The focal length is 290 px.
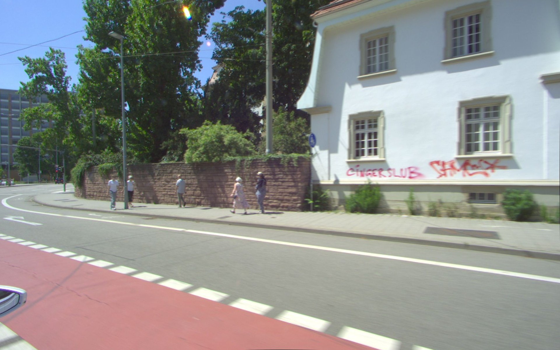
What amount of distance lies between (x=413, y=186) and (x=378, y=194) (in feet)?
4.17

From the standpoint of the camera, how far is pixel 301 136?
18162 millimetres

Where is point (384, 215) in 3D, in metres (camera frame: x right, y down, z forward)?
(3.93, 1.27, 10.83)

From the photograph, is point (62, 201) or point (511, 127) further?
point (62, 201)

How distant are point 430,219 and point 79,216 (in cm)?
1436

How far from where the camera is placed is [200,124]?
17.8 metres

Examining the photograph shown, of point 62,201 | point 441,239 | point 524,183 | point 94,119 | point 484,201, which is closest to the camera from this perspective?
point 441,239

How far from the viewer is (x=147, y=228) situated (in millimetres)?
9558

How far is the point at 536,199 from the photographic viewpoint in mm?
8786

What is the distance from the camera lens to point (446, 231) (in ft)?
26.0

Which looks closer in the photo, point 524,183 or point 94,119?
point 524,183

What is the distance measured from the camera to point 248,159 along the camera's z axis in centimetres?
1351

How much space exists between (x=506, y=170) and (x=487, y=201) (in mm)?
1108

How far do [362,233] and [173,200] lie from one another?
12.0 meters

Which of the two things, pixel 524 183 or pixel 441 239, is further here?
pixel 524 183

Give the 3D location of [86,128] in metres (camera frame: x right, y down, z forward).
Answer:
(-24.63, -6.34, 36.36)

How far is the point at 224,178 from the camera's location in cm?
1439

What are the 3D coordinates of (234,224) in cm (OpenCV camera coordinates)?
(-161, 151, 1018)

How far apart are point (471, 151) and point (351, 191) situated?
4.38 metres

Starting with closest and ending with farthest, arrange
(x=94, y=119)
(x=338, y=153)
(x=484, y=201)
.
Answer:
(x=484, y=201), (x=338, y=153), (x=94, y=119)

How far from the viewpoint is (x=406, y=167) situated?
1078cm

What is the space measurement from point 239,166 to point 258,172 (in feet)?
3.76

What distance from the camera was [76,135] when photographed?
34.7 metres
